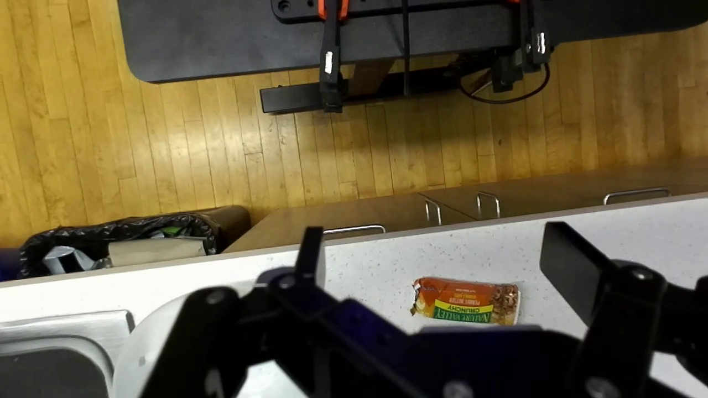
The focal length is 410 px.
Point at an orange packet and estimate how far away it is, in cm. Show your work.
Position in the image: (453, 300)
Edge pixels: (415, 296), (519, 305)
Span in the image = √((519 − 415)² + (305 − 296)²) = 104 px
Physical span ≈ 12.2 cm
Depth = focal length × physical span / span in the image = 410 × 12.2 / 104 = 48.1 cm
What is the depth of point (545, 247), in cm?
16.0
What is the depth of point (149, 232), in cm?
87.2
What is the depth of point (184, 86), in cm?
126.3
